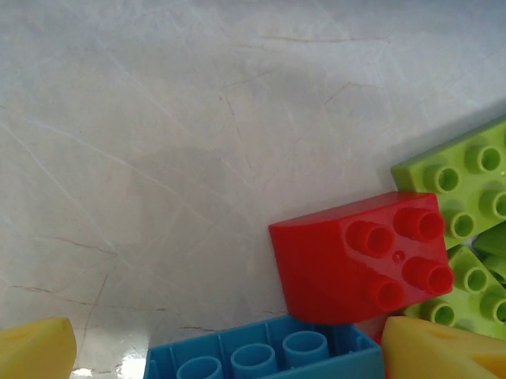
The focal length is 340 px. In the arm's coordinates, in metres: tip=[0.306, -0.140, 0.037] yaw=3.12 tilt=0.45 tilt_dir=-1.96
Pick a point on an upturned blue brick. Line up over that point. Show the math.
Upturned blue brick: at (256, 370)
Going straight down, the gripper lands at: (217, 312)
Offset right in the picture ~ 0.005 m
Offset up in the picture ~ -0.007 m
Picture right, in the arm's axes = (cos(yaw), sin(yaw)) = (cos(3.12), sin(3.12)) = (-1.000, 0.022)
Picture up, in the arm's axes = (-sin(yaw), cos(yaw)) = (-0.022, -1.000)
Move = offset right * picture right + offset up * picture up = 0.005 * (-1.000, 0.022) + (-0.007) * (-0.022, -1.000) = (-0.005, 0.007) m
New position = tip + move = (0.306, -0.140) + (-0.005, 0.007) = (0.301, -0.133) m
Distance to move = sqrt((-0.005)**2 + 0.007**2) = 0.009 m
Lined up before the move (within 0.02 m)? 0.009 < 0.02, so yes
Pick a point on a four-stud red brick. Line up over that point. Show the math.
Four-stud red brick: at (334, 266)
Going straight down, the gripper lands at: (217, 312)
Offset right in the picture ~ 0.031 m
Offset up in the picture ~ 0.018 m
Picture right, in the arm's axes = (cos(yaw), sin(yaw)) = (cos(3.12), sin(3.12)) = (-1.000, 0.022)
Picture up, in the arm's axes = (-sin(yaw), cos(yaw)) = (-0.022, -1.000)
Move = offset right * picture right + offset up * picture up = 0.031 * (-1.000, 0.022) + 0.018 * (-0.022, -1.000) = (-0.031, -0.017) m
New position = tip + move = (0.306, -0.140) + (-0.031, -0.017) = (0.275, -0.157) m
Distance to move = sqrt((-0.031)**2 + (-0.017)**2) = 0.035 m
Lined up before the move (within 0.02 m)? 0.035 >= 0.02, so no
